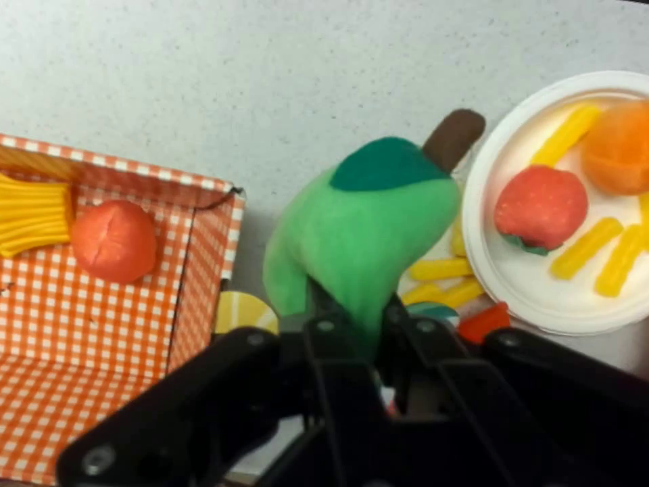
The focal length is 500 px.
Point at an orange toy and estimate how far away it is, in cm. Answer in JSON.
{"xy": [632, 143], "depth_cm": 29.5}
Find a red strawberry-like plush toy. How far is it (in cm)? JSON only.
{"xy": [542, 205], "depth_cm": 29.8}
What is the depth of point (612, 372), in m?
0.107
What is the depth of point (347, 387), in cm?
9.6
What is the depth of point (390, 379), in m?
0.138
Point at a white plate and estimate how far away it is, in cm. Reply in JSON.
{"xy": [560, 305], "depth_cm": 35.0}
